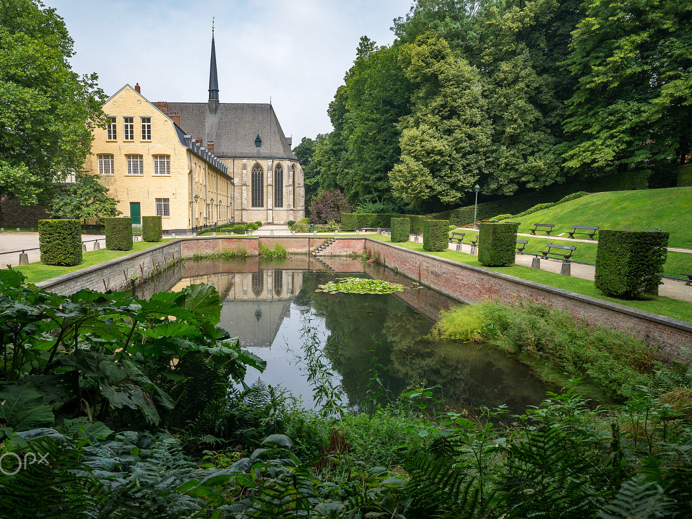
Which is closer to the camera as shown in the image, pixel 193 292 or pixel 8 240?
pixel 193 292

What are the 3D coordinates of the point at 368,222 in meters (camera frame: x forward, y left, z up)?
(35.41, -2.02, 3.35)

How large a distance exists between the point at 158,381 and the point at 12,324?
919 mm

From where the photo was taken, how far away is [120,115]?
26.5m

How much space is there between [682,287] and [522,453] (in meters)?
12.3

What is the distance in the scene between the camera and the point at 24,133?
20.6 metres

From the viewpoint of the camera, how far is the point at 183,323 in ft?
7.33

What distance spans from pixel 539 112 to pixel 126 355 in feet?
110

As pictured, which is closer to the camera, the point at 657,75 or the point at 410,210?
the point at 657,75

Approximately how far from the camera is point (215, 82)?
48.4 meters

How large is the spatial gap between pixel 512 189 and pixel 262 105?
111 feet

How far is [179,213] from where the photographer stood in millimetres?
28039

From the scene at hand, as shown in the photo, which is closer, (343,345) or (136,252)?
(343,345)

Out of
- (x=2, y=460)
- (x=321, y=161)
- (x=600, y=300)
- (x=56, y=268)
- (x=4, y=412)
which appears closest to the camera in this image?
(x=2, y=460)

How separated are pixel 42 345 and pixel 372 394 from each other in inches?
222

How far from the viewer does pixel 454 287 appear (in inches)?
574

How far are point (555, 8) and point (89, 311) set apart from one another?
3643 cm

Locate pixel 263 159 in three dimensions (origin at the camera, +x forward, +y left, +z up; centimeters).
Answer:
(4850, 1054, 1269)

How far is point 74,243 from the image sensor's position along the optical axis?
11770 millimetres

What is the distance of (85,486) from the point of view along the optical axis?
2.97 feet

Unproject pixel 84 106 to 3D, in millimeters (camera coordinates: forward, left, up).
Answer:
(23068, 16186, 9438)

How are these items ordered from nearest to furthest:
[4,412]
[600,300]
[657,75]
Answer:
[4,412] < [600,300] < [657,75]

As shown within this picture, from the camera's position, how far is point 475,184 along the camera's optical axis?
3084cm
